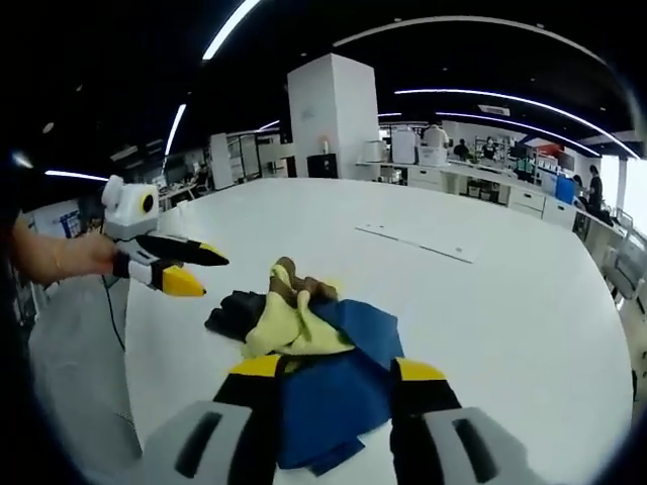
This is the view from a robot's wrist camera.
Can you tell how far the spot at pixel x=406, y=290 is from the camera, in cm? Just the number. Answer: 30.7
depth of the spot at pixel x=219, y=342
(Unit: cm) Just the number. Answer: 23.5
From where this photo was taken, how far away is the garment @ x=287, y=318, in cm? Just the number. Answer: 17.9
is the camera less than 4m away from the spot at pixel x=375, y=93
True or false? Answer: true
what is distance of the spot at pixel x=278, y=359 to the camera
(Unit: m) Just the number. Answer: 0.099
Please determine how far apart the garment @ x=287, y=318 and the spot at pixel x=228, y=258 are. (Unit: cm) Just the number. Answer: 33.5
